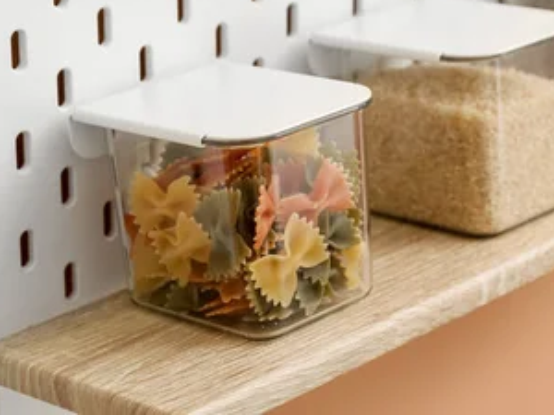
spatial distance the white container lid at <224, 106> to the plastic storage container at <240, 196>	0.041 m
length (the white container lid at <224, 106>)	0.105 m
